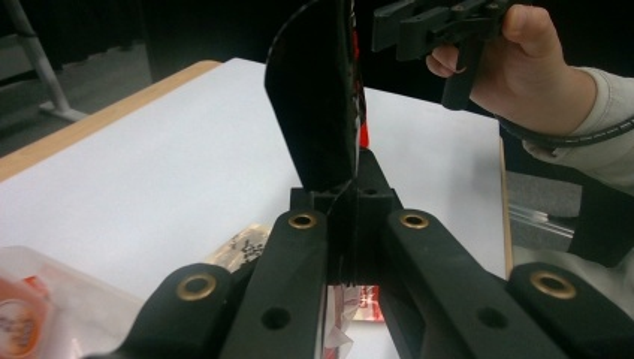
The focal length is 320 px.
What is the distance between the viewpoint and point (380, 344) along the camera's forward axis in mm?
242

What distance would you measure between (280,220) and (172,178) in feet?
1.065

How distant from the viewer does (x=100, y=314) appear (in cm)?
22.8

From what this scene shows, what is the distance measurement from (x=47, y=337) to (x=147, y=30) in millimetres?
1423

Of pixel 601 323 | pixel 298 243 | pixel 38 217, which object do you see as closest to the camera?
pixel 601 323

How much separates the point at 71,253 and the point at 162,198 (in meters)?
0.091

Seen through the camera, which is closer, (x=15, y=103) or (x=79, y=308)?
(x=79, y=308)

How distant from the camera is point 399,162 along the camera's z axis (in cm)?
42.3

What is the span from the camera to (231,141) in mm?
428

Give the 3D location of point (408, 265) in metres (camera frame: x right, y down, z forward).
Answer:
(0.019, 0.017, 0.065)

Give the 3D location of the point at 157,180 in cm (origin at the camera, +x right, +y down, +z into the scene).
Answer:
(-17.6, 0.2, 36.1)

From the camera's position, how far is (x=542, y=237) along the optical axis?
4.082 feet

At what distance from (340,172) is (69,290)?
24.4 centimetres

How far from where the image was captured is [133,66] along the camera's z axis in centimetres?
206.2

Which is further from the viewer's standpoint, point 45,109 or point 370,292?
point 45,109

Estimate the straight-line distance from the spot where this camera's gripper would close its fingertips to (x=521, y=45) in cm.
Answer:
22.6

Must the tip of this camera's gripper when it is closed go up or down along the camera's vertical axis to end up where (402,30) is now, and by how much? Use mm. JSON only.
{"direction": "up", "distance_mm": 95}

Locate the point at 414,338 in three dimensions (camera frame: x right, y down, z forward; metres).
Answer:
(0.021, 0.033, 0.067)

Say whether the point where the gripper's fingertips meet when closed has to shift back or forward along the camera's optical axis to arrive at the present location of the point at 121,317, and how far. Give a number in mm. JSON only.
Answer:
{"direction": "forward", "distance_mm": 102}

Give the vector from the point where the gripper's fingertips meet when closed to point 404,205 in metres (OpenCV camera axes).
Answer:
(0.089, 0.023, 0.249)

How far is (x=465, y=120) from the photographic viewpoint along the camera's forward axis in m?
0.522

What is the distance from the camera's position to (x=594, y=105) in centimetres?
28.8

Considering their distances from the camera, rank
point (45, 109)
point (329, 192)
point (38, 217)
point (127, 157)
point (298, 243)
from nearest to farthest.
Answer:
point (298, 243)
point (329, 192)
point (38, 217)
point (127, 157)
point (45, 109)

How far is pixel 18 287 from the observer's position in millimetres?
207

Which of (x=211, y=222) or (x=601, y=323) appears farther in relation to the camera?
(x=211, y=222)

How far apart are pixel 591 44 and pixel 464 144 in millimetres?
726

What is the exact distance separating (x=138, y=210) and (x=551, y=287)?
34.7cm
